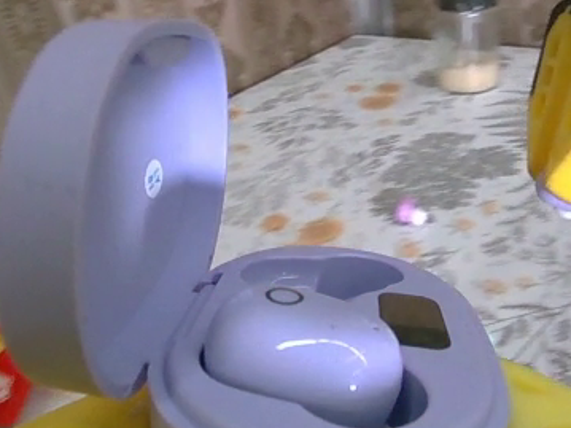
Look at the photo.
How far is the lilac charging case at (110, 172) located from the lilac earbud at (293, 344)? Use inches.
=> Looks like 1.2 inches.
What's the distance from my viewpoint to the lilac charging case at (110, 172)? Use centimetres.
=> 7.2 centimetres.
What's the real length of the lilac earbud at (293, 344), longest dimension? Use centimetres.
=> Roughly 2.0 centimetres.
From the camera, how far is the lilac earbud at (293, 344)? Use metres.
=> About 0.061 metres from the camera.
